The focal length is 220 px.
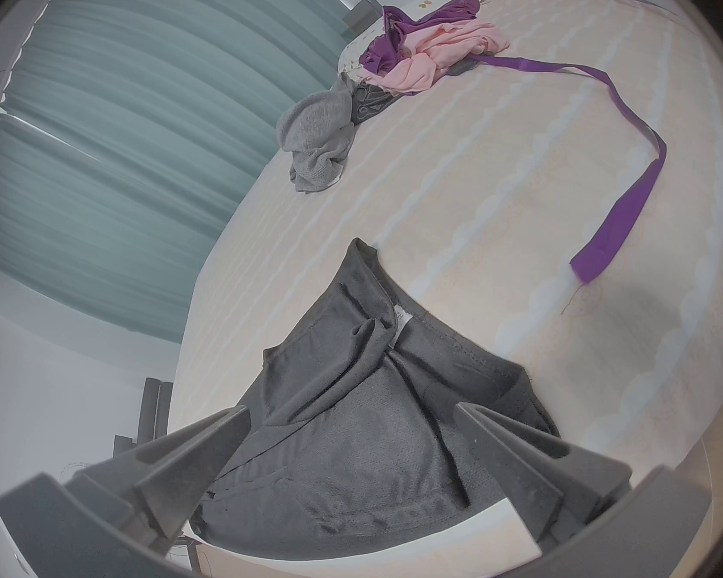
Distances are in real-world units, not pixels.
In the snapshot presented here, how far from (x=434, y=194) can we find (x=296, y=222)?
26.8 centimetres

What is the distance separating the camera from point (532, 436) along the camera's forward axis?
57 millimetres

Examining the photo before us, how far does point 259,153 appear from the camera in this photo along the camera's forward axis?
1.26 metres

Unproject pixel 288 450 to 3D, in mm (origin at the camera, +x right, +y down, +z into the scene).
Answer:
(-71, 162, 185)

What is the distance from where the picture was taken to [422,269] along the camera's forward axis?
0.18 metres

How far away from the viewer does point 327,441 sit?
16.0 centimetres

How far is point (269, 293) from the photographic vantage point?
1.167ft

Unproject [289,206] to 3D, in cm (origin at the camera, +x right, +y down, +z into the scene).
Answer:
(-15.5, -18.0, 45.9)

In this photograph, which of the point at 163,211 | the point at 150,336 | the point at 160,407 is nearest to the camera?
the point at 163,211

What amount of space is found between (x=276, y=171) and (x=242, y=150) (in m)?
0.75

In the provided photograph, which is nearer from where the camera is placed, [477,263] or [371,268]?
[477,263]

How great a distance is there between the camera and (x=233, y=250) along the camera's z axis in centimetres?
72.5

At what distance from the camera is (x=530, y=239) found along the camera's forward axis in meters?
0.13

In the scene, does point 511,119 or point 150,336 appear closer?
point 511,119

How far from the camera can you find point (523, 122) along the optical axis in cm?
15.8

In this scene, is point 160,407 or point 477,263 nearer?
point 477,263

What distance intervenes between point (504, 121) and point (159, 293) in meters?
2.48

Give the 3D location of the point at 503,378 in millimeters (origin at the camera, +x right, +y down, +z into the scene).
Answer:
(80, 49, 108)

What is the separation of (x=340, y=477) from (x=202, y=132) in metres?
1.73

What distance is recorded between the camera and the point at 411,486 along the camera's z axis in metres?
0.10

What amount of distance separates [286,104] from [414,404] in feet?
5.46

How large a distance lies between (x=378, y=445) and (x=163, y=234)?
199.1 centimetres

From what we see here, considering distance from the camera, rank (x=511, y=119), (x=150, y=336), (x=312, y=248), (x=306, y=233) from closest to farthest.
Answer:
1. (x=511, y=119)
2. (x=312, y=248)
3. (x=306, y=233)
4. (x=150, y=336)
